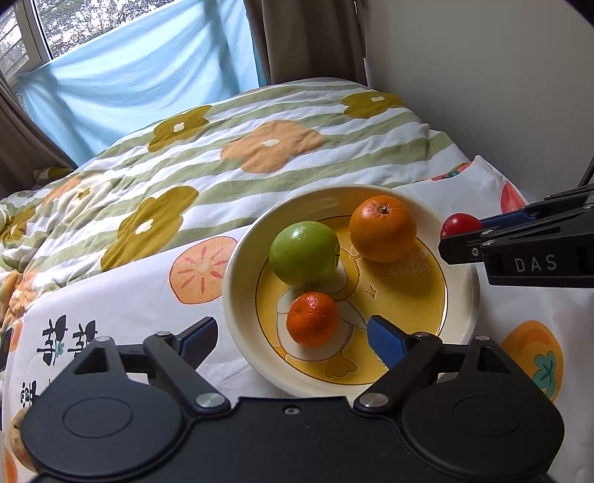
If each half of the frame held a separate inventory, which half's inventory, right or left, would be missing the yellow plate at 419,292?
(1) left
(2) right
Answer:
1
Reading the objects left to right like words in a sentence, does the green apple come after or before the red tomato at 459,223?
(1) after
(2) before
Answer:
2
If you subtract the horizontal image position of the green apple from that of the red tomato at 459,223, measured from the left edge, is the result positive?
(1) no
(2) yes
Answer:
2
